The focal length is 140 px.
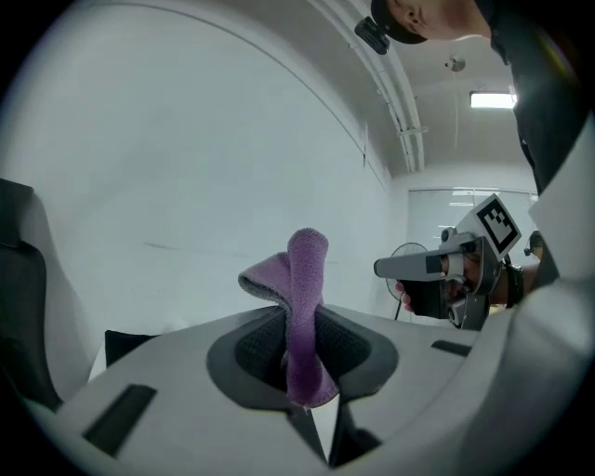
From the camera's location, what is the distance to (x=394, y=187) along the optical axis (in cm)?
201.1

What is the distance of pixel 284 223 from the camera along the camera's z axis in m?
0.63

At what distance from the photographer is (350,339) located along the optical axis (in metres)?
0.06

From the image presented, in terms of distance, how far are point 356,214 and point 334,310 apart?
3.850ft

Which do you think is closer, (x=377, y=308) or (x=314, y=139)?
(x=314, y=139)

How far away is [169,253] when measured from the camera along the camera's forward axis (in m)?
0.33

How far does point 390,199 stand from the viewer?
198.5cm

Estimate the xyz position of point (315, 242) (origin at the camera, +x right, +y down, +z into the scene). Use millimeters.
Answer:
(14, 4, 105)

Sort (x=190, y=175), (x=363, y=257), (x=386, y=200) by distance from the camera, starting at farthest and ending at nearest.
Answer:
(x=386, y=200) > (x=363, y=257) > (x=190, y=175)

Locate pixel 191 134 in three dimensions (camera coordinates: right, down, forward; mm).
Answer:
(-347, -336, 330)

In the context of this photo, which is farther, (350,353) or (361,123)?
(361,123)

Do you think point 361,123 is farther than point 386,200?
No

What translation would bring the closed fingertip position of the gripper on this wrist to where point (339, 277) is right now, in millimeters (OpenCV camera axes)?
(314, 253, 902)

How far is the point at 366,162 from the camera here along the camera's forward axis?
1.26 meters

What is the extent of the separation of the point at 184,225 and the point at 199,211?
0.06m

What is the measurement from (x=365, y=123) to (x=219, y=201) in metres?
1.79

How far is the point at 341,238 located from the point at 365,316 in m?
0.95

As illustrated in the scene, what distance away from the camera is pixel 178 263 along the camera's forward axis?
0.35m

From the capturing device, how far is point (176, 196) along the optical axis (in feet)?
1.09

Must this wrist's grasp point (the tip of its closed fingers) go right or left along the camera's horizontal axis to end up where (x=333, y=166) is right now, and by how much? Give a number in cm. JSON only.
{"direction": "right", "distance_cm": 23.3}

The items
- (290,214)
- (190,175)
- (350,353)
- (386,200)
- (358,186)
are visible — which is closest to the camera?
(350,353)

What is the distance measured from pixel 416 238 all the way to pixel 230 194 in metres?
2.42

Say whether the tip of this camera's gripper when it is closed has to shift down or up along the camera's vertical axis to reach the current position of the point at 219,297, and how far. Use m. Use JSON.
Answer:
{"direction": "down", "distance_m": 0.164}

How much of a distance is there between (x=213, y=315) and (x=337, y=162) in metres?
1.10

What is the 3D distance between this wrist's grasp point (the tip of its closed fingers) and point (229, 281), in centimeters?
44.9

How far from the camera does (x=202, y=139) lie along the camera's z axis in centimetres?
35.9

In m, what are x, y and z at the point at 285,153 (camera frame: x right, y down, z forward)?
(-0.053, -0.391, 0.599)
